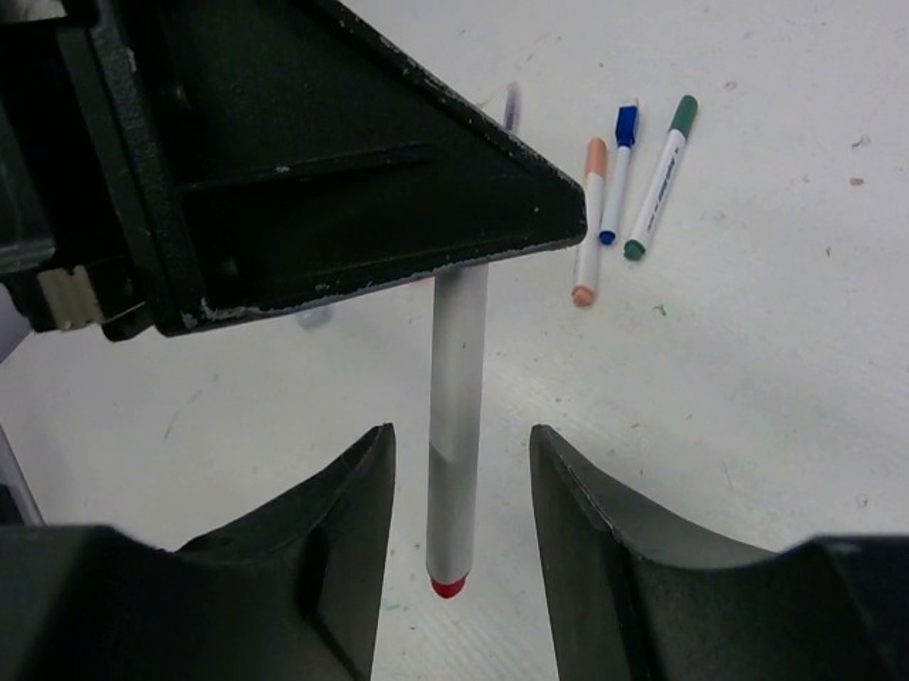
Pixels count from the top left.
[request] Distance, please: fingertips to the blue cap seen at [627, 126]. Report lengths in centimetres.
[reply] approximately 29.1 centimeters
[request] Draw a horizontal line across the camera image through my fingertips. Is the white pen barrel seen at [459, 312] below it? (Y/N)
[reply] N
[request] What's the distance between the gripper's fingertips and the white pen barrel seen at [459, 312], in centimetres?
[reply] approximately 3.5 centimeters
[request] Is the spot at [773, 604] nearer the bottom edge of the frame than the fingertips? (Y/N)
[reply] Y
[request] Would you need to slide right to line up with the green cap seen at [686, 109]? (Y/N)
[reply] Y
